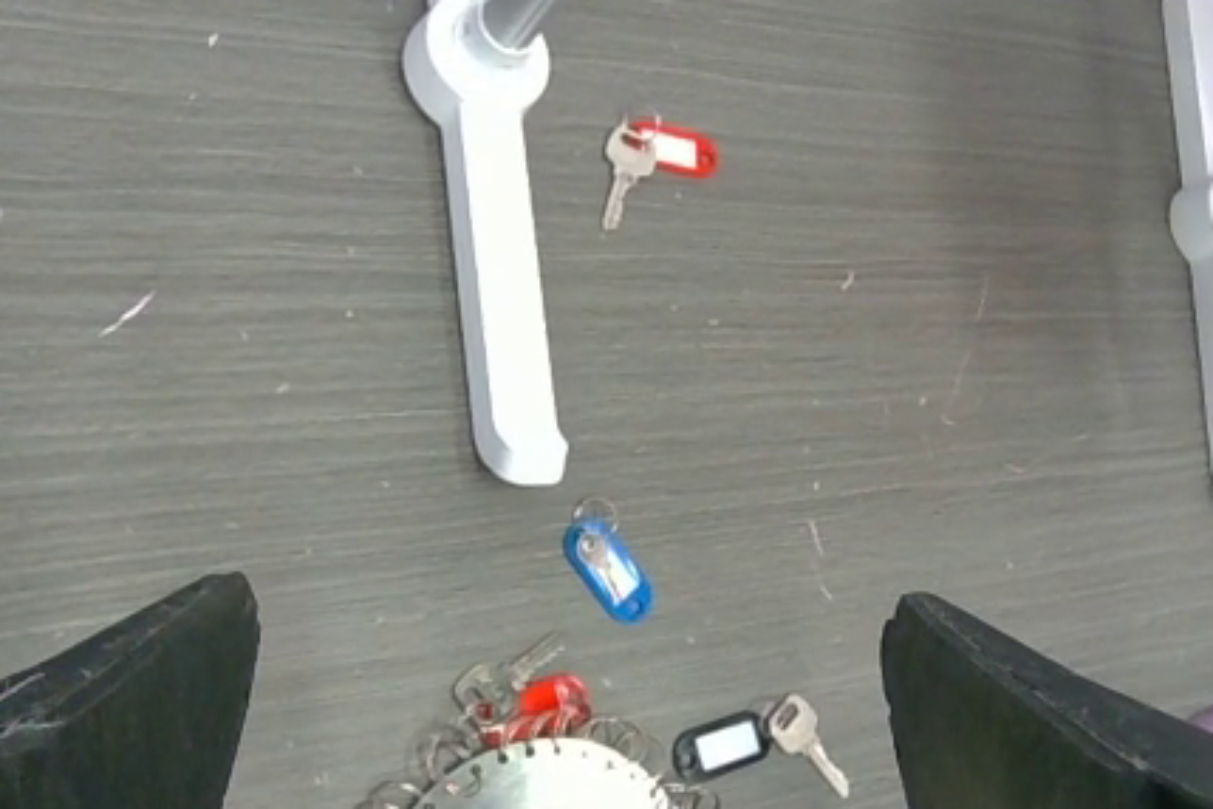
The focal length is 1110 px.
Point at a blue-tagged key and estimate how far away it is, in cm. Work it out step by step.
Position in the image: (598, 555)
Endpoints: (577, 513), (635, 620)
Size in pixels = sqrt((635 - 577)^2 + (620 - 513)^2) = 122 px
Real size: about 5.1 cm
Depth = focal length * real size / size in pixels = 1110 * 5.1 / 122 = 46.4 cm
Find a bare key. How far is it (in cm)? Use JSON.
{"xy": [793, 725], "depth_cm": 49.2}
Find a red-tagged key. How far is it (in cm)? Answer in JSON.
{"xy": [685, 154], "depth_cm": 53.0}
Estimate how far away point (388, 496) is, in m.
0.434
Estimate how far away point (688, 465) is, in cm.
49.7
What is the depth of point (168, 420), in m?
0.405
